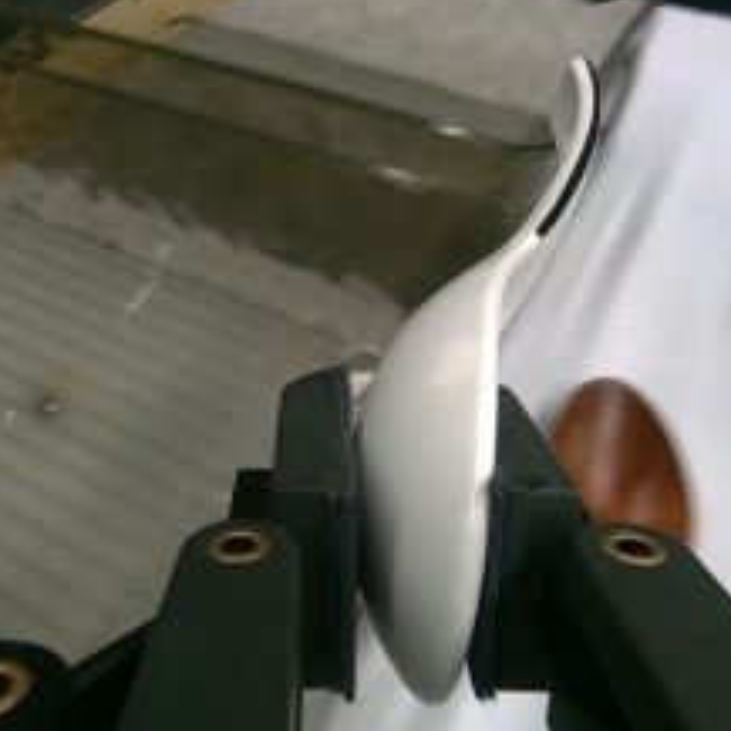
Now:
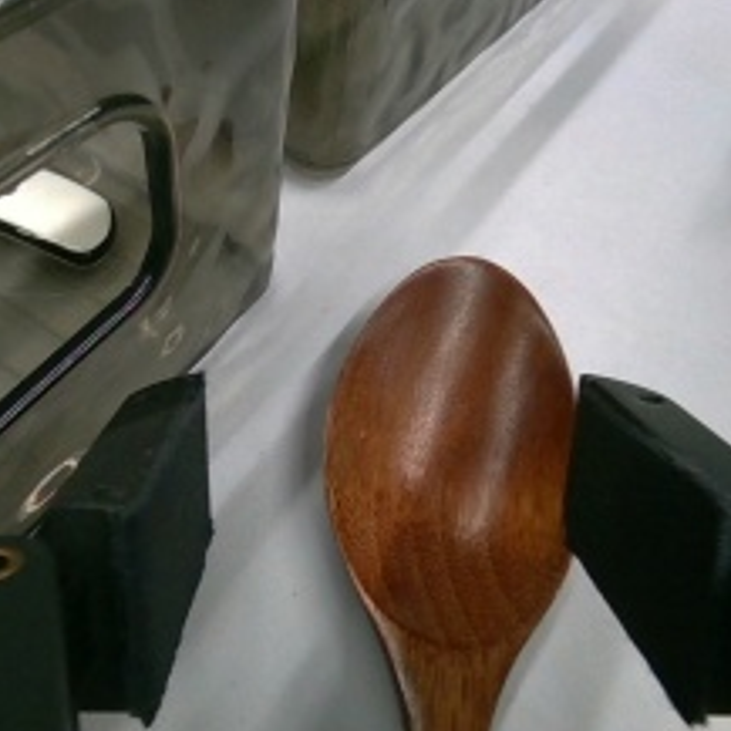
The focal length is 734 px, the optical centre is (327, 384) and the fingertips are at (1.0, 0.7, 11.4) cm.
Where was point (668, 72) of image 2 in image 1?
[687, 216]
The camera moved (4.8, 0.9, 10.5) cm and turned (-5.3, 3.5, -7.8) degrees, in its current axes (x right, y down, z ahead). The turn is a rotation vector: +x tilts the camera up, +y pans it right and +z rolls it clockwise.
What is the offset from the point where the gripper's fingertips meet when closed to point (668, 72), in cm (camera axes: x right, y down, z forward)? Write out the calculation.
In image 1: (687, 216)
Lens distortion: small
Without the rotation = (687, 216) rotated by (5.3, -3.5, 7.8) degrees = (664, 197)
Parallax in y = 197 − 72 = 125 px
Pixels from centre = 197 − 384 = -187 px
Depth = (focal length × move down − pixels from centre × move ahead) ÷ parallax = (734 × 0.9 − (-187) × 10.5) ÷ 125 = (660.6 − (-1963.5)) ÷ 125 = 2624.1 ÷ 125 = 21.0 cm
Right of the camera ≈ 9.9 cm
Down from the camera ≈ -9.0 cm
From the fingertips = (right, down, depth) − fingertips = (9.9, -9.0, 21.0) − (1.0, 0.7, 11.4) = (8.9, -9.7, 9.6) cm
If I closed now, would that point be between the fingertips? no
